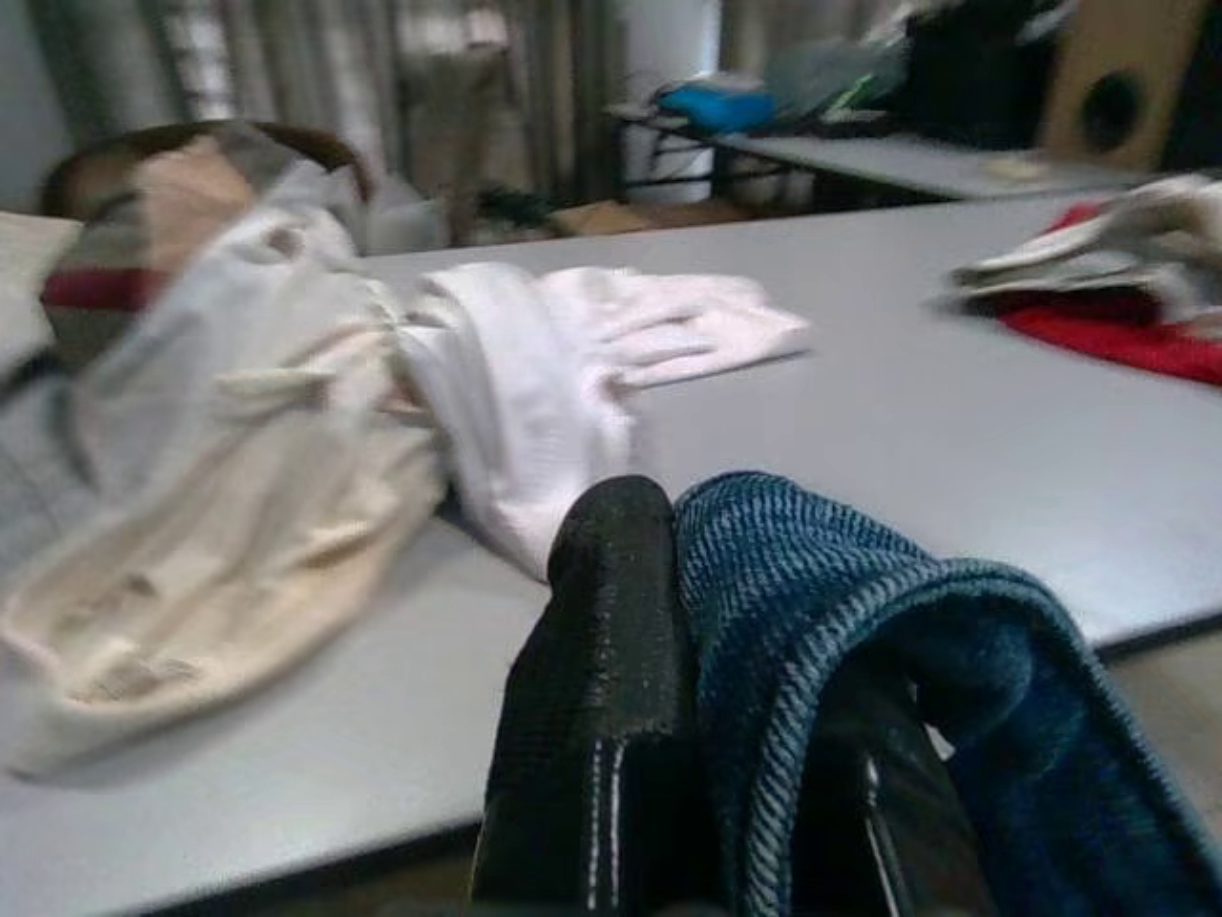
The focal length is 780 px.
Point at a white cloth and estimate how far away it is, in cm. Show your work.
Position in the image: (264, 486)
Edge pixels: (40, 677), (387, 323)
Size in pixels = √((387 − 40)² + (677 − 323)²) = 496 px
Real size ≈ 19.3 cm
Distance = focal length × real size / size in pixels = 780 × 19.3 / 496 = 30.4 cm
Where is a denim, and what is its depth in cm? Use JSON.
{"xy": [791, 577], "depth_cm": 6.2}
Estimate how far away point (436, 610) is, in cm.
31.3
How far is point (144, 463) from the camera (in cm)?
31.8
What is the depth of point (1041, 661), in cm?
6.4
